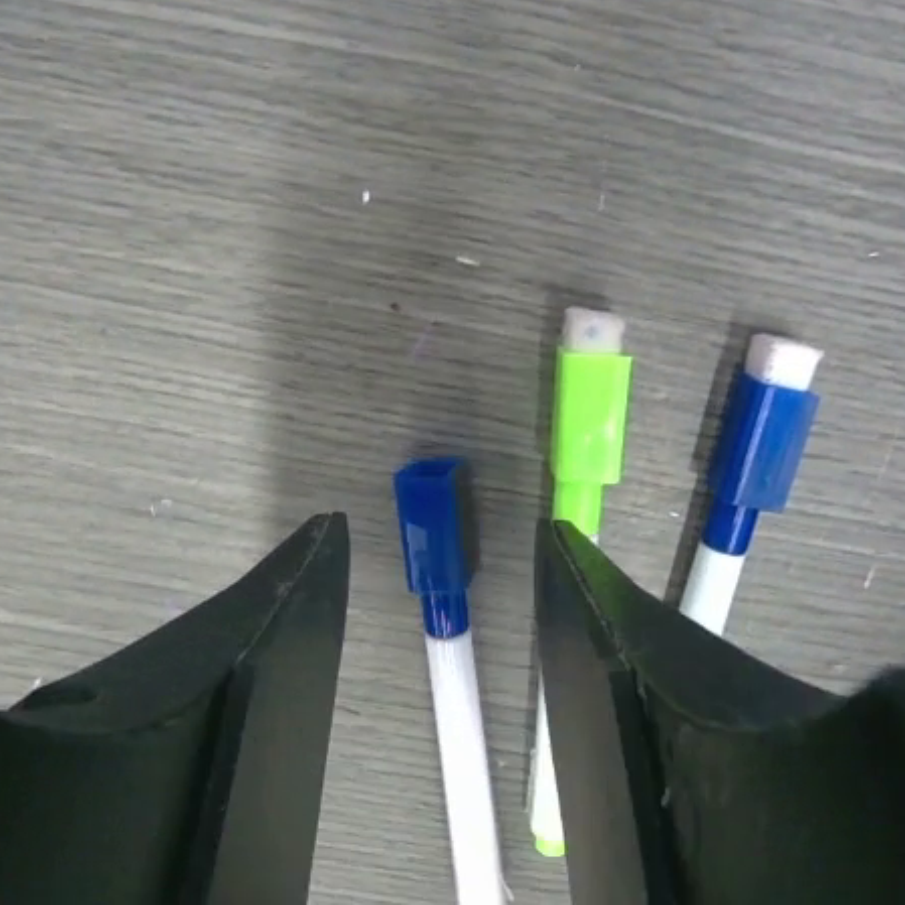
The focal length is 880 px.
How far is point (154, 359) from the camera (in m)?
0.16
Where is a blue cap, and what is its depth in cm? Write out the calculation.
Position in the image: (430, 482)
Opposite edges: (429, 460), (445, 637)
Apparent span = √((445 − 429)² + (637 − 460)²) = 178 px
Physical span ≈ 3.4 cm
Distance = focal length × physical span ÷ apparent span = 880 × 3.4 ÷ 178 = 16.8 cm
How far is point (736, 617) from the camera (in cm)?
17.7
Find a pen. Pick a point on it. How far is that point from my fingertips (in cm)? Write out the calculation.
Where the fingertips would meet: pixel (435, 538), depth ≈ 14.9 cm
Pen: pixel (768, 406), depth ≈ 15.4 cm
Forward = object depth − fingertip depth = 15.4 − 14.9 = 0.5 cm
Right of the fingertips ≈ 5.9 cm
Down from the fingertips ≈ -2.3 cm
Distance = √(forward² + right² + down²) = √(0.5² + 5.9² + (-2.3)²) = 6.4 cm
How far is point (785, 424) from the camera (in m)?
0.15
